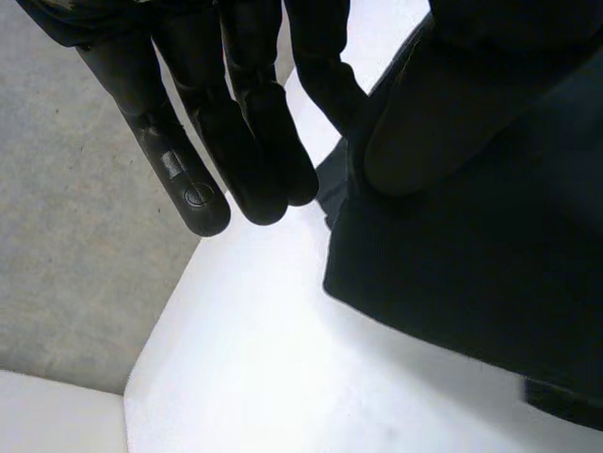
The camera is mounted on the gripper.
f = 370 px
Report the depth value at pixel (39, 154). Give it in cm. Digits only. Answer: 60.8
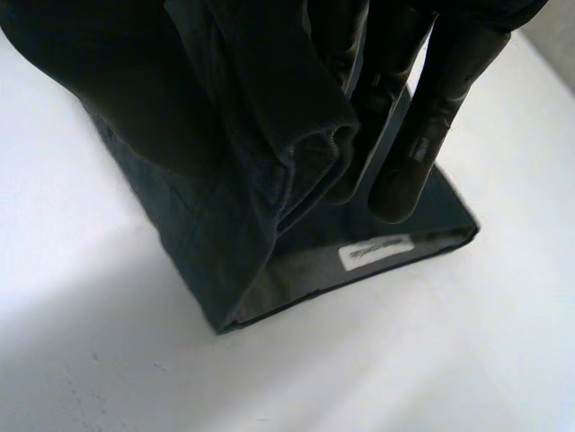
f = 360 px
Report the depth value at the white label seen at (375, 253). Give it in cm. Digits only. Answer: 26.8
